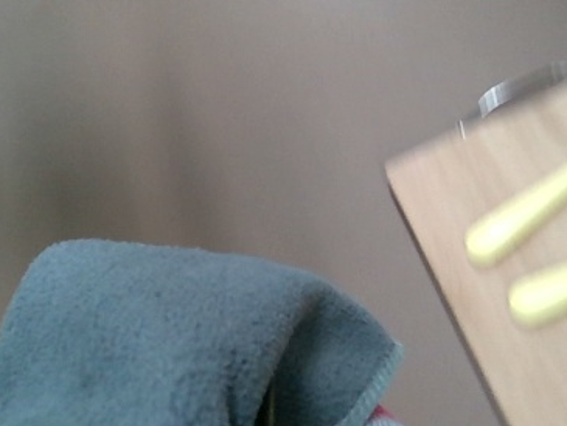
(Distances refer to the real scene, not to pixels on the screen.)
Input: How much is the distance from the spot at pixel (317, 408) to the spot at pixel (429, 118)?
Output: Estimated: 35.8 centimeters.
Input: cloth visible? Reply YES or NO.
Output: YES
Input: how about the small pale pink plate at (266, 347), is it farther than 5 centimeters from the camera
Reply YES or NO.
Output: I can't see the small pale pink plate here.
